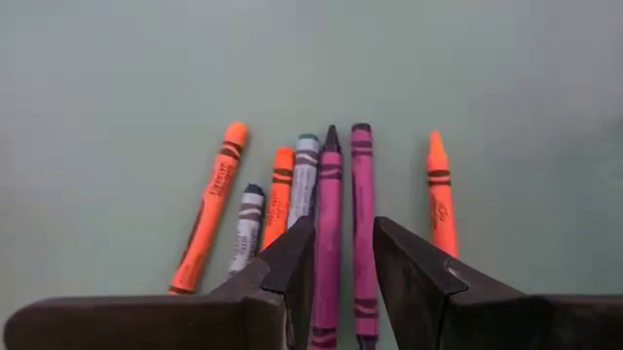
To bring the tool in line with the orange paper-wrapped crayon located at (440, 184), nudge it right.
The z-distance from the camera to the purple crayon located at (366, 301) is 4 inches.
